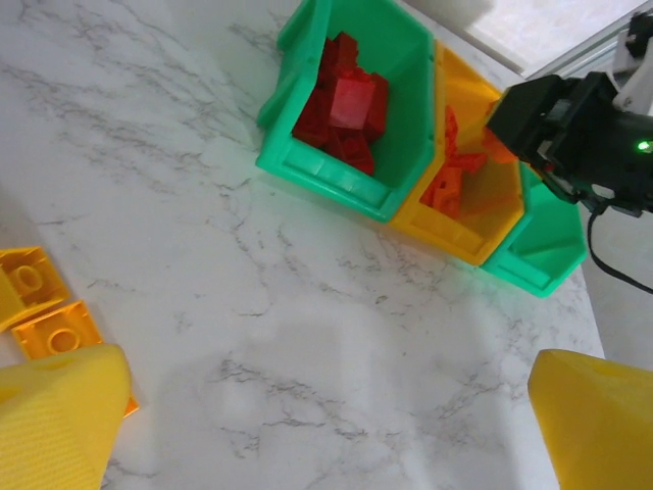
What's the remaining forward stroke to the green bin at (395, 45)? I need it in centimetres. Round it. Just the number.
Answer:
34
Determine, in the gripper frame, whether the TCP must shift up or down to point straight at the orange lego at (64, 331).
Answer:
down
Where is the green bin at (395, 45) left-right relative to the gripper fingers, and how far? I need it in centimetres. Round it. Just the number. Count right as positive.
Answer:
6
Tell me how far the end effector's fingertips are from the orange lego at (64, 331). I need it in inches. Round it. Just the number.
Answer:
7
